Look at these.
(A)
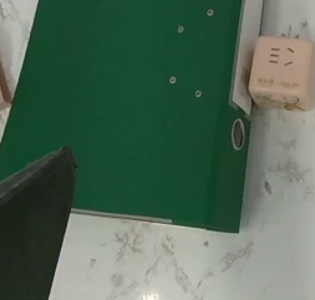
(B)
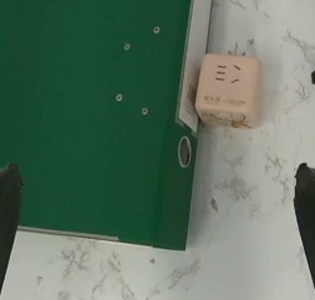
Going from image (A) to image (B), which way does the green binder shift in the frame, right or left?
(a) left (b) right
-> a
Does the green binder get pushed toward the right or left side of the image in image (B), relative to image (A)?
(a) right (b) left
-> b
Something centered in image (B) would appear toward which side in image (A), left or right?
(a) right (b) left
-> a
